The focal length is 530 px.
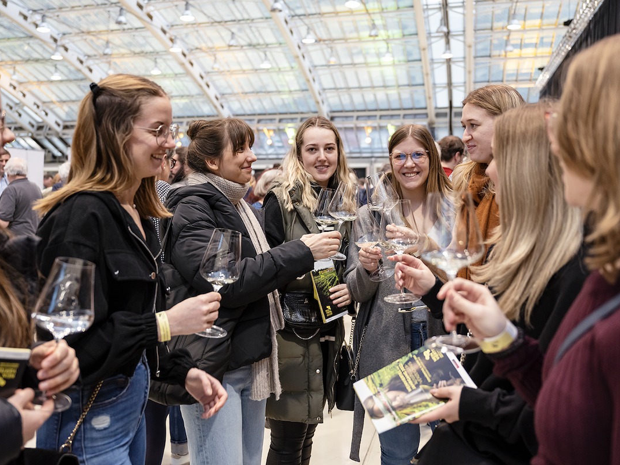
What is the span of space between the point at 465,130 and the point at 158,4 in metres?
18.0

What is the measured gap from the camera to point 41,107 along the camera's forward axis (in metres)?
27.5

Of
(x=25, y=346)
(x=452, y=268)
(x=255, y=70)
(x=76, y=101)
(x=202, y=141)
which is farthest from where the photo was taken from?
(x=76, y=101)

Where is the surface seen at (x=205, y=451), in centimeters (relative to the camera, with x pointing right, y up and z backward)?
(-42, -88, -213)

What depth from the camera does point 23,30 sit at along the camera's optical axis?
855 inches

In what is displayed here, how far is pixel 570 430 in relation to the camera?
92cm

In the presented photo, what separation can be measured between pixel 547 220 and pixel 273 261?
1.11 meters

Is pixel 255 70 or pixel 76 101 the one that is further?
pixel 76 101

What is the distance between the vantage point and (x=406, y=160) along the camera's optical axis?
2723 mm

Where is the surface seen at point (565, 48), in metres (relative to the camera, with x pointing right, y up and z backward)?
(5.65, 4.07, -11.76)

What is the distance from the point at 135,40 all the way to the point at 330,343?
21.8 m

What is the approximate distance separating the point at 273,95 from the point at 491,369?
2300 cm

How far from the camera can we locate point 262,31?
20185mm

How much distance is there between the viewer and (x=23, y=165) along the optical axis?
646cm

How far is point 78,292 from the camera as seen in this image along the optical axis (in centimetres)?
123

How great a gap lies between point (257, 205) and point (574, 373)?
575 centimetres

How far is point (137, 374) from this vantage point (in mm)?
1687

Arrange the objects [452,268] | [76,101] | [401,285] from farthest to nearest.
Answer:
1. [76,101]
2. [401,285]
3. [452,268]

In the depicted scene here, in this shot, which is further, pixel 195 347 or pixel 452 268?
pixel 195 347

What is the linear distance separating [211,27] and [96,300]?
66.0 feet

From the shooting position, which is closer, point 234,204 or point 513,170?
point 513,170

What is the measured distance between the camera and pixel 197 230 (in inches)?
84.7

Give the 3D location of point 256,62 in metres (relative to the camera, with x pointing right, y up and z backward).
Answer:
(-2.22, 7.06, -22.03)
